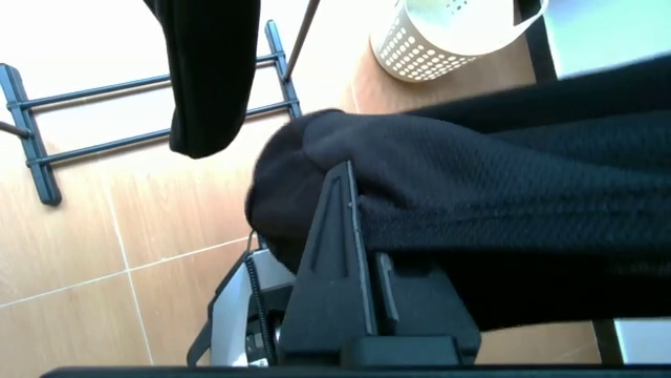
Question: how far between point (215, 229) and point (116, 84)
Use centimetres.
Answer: approx. 50.3cm

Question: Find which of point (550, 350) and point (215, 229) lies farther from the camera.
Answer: point (550, 350)

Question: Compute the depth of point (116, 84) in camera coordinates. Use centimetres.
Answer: approx. 97.6cm

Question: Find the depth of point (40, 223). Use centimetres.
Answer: approx. 93.6cm

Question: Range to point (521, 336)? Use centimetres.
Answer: approx. 132.0cm

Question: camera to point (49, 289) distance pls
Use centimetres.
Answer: approx. 93.6cm

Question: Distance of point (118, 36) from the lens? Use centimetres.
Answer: approx. 100.0cm

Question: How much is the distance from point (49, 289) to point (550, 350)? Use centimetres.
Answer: approx. 174.7cm

